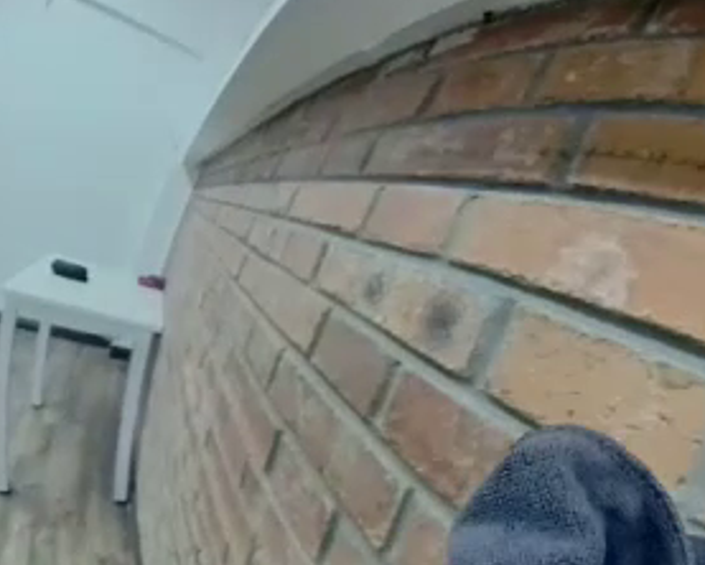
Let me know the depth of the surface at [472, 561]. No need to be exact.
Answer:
67 mm
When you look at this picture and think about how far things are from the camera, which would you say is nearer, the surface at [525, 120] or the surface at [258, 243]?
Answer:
The surface at [525, 120]
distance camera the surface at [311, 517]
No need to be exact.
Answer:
272 mm
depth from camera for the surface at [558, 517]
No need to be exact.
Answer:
66 mm
